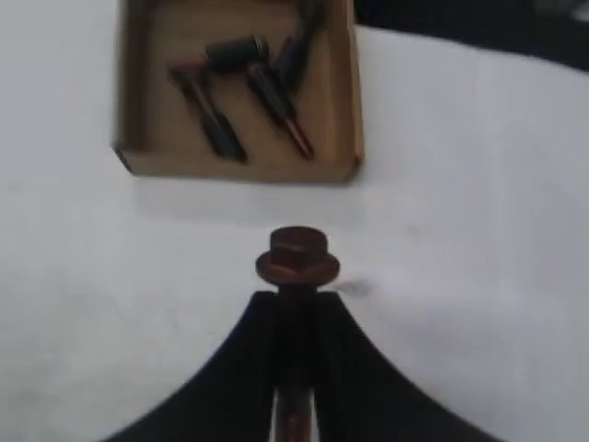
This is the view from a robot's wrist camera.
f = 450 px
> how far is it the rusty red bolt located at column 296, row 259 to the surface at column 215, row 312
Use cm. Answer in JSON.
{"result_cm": 19.8}
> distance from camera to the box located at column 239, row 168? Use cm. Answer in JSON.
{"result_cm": 29.5}
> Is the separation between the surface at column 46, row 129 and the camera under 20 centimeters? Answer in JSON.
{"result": false}
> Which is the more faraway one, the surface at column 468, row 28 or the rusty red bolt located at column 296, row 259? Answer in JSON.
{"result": "surface at column 468, row 28"}
